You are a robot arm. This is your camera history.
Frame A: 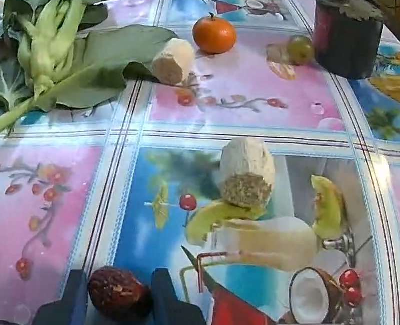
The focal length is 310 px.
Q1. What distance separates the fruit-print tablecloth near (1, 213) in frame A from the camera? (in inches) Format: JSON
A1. {"result_in": 5.2}

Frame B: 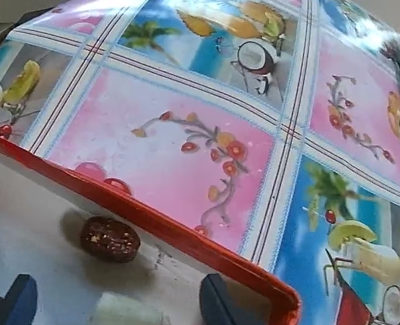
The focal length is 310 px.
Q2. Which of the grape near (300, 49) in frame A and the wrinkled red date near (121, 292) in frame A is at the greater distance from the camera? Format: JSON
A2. {"result": "grape"}

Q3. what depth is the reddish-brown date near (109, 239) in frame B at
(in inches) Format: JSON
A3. {"result_in": 4.9}

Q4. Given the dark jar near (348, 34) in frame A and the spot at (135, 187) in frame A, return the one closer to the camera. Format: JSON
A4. {"result": "spot at (135, 187) in frame A"}

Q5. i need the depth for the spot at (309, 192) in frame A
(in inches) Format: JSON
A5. {"result_in": 5.6}

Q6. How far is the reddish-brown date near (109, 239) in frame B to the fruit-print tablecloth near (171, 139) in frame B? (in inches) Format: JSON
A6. {"result_in": 2.8}

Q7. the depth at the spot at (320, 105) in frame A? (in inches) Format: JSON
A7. {"result_in": 7.2}

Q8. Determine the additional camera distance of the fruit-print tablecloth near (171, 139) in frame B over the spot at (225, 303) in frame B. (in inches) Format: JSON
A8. {"result_in": 3.3}

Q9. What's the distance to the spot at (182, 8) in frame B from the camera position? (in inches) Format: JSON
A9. {"result_in": 8.6}

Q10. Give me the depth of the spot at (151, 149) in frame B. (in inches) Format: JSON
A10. {"result_in": 6.7}

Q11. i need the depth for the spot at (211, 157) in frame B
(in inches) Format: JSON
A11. {"result_in": 6.8}

